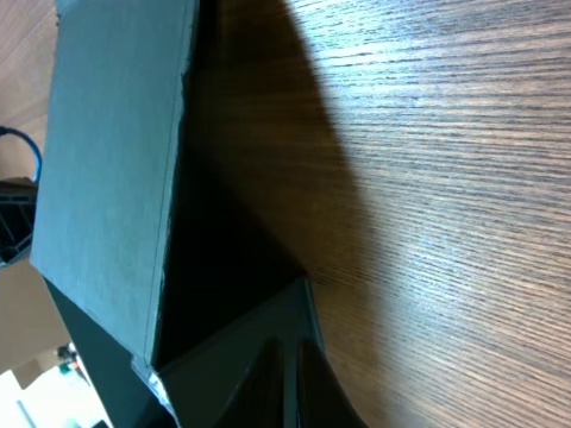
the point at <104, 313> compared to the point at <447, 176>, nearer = The point at <447, 176>.
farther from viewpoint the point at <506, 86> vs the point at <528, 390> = The point at <528, 390>.
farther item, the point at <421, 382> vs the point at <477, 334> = The point at <421, 382>.
